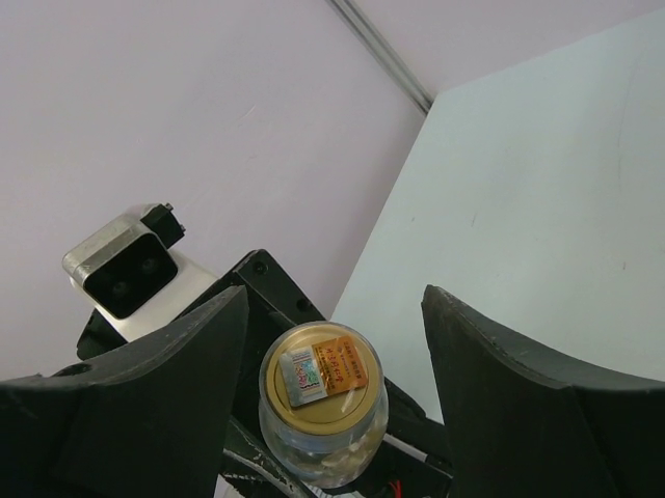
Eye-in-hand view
<question>Ranking the sticker near column 320, row 371 and the spot at pixel column 169, row 202 by distance from the camera, which comes out farther?</question>
<answer>spot at pixel column 169, row 202</answer>
<question>Which one is deeper in the image, the spot at pixel column 253, row 351 or the spot at pixel column 98, row 48?</question>
<answer>spot at pixel column 98, row 48</answer>
<question>The spot at pixel column 342, row 297 or the spot at pixel column 82, row 171: which one is nearer the camera?</question>
<answer>spot at pixel column 82, row 171</answer>
<question>Range to the spot at pixel column 286, row 434? [metres] Leave out the unit.</question>
<answer>0.133</answer>
